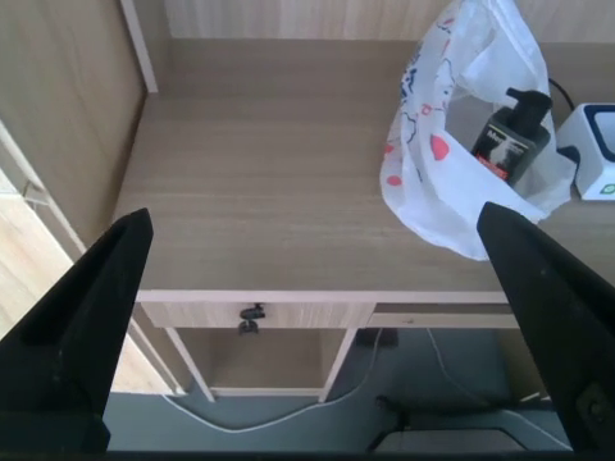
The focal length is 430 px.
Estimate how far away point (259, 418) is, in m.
1.018
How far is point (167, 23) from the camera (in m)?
0.666
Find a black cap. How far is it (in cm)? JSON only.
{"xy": [534, 104], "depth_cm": 41.9}
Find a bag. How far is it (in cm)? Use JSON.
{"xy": [477, 58], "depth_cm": 56.6}
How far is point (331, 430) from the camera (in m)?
1.002
